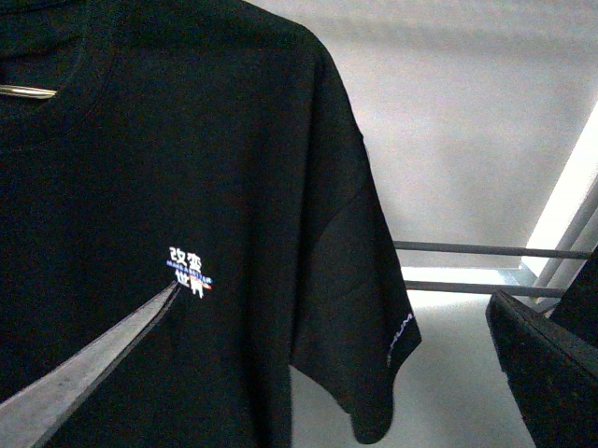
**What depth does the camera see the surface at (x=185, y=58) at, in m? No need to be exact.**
Approximately 0.22 metres.

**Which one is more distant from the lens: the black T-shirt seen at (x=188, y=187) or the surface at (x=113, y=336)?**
It would be the black T-shirt seen at (x=188, y=187).

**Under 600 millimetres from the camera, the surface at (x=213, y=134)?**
yes

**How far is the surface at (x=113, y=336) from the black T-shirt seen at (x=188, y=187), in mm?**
Close to 199 millimetres.

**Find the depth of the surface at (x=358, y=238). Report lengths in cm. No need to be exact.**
The surface at (x=358, y=238) sits about 27 centimetres away.

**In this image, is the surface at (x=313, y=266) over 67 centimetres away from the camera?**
no

